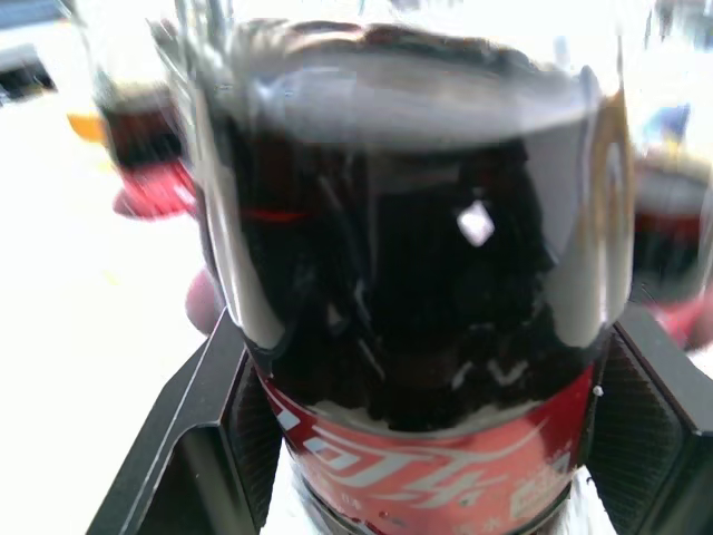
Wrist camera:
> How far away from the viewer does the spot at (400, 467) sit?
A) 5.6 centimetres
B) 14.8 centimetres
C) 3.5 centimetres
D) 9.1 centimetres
A) 5.6 centimetres
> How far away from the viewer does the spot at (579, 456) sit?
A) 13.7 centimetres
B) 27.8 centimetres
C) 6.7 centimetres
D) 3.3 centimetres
C) 6.7 centimetres
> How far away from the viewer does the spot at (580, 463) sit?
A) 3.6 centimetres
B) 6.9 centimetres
B) 6.9 centimetres
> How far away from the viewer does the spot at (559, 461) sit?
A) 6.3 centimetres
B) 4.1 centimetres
A) 6.3 centimetres
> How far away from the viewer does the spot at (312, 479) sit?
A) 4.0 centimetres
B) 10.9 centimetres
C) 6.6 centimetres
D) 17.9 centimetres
C) 6.6 centimetres
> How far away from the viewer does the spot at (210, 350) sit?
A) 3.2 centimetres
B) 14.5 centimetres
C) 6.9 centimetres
C) 6.9 centimetres
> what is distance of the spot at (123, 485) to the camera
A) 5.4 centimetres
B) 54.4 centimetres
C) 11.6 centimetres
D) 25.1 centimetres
A) 5.4 centimetres
